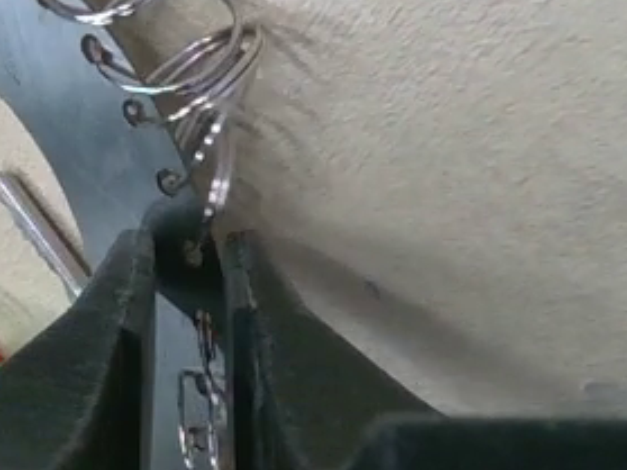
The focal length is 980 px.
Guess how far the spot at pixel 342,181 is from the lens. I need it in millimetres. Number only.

148

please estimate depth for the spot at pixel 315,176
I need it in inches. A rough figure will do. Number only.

6

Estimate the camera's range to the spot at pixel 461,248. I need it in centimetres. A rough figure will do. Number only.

14

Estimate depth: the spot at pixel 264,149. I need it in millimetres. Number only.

152

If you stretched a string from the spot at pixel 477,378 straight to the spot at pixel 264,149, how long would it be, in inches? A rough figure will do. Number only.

2

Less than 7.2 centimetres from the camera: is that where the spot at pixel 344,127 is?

no

